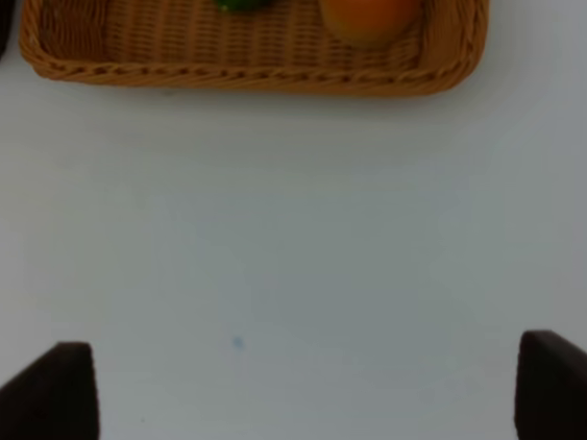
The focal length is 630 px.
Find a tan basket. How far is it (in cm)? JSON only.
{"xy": [244, 75], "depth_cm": 38.6}
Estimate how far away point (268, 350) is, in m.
0.408
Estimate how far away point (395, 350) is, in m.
0.397
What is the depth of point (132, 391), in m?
0.413
